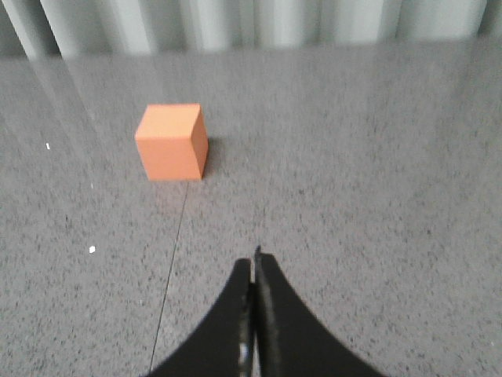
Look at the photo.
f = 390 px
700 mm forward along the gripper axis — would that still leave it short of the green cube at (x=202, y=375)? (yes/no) No green cube in view, so I can't say.
